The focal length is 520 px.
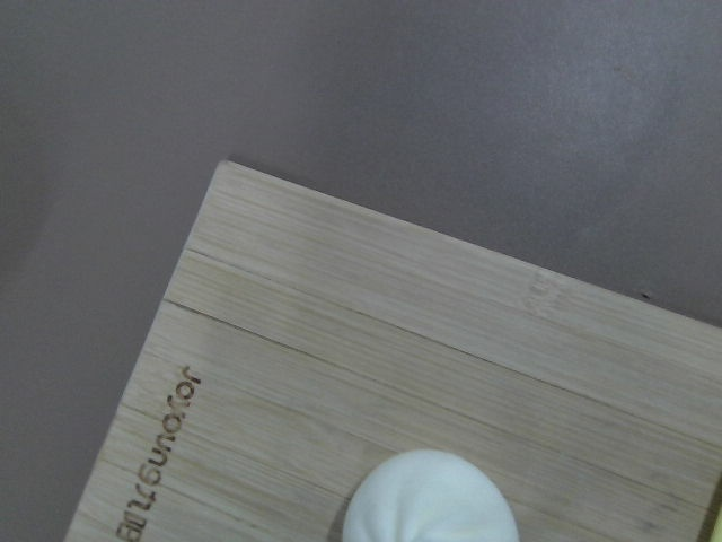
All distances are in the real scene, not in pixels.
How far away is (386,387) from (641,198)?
136 millimetres

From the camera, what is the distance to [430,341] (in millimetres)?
207

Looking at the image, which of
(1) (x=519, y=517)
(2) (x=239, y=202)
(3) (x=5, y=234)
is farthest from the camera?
(3) (x=5, y=234)

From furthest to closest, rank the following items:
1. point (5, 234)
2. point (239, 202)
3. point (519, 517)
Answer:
point (5, 234) > point (239, 202) > point (519, 517)

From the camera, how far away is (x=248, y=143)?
24.0cm

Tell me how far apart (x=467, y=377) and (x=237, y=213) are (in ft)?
0.38

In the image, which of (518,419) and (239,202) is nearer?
(518,419)

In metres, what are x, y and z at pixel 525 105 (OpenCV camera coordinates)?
(0.073, -0.073, 0.233)

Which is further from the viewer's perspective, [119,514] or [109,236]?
[109,236]

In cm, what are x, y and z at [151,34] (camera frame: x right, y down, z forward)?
(-10.2, -11.3, 25.1)

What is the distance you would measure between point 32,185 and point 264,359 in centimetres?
14.2

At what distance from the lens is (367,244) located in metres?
0.21

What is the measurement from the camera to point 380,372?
20.7cm

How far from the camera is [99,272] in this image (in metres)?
0.24

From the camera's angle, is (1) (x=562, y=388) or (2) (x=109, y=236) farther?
(2) (x=109, y=236)

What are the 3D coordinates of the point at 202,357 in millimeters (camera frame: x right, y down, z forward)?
(-66, 36, 214)

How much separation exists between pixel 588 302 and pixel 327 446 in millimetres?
117

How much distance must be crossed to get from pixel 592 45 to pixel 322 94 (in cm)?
12.4

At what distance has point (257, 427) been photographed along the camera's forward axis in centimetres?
20.9

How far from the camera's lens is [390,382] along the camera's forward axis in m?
0.21

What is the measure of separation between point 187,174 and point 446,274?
0.415 ft

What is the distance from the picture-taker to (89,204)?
24.2 cm

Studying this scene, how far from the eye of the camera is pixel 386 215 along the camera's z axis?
8.52 inches
